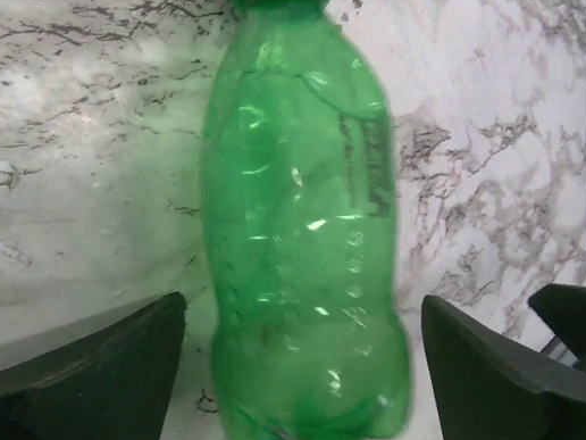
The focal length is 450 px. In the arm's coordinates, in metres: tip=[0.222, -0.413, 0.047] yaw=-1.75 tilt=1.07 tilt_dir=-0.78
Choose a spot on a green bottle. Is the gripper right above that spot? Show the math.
Green bottle: pixel (311, 367)
Spot straight below the gripper: (301, 305)
Gap right in the image ≈ -0.019 m, ignoring height (the point only appears right of the landing spot because of the viewpoint)
Gap up in the image ≈ -0.011 m
Image right, in the arm's axes = (cos(yaw), sin(yaw)) = (cos(-1.75), sin(-1.75)) = (-0.178, -0.984)
Image up, in the arm's axes = (-sin(yaw), cos(yaw)) = (0.984, -0.178)
Move = gap right * image right + gap up * image up = -0.019 * (-0.178, -0.984) + (-0.011) * (0.984, -0.178) = (-0.007, 0.021) m
Goal = tip + move = (0.222, -0.413) + (-0.007, 0.021) = (0.215, -0.392) m
Length of the move = sqrt((-0.007)^2 + 0.021^2) = 0.022 m
Lined up (within 0.02 m)? 0.022 >= 0.02, so no
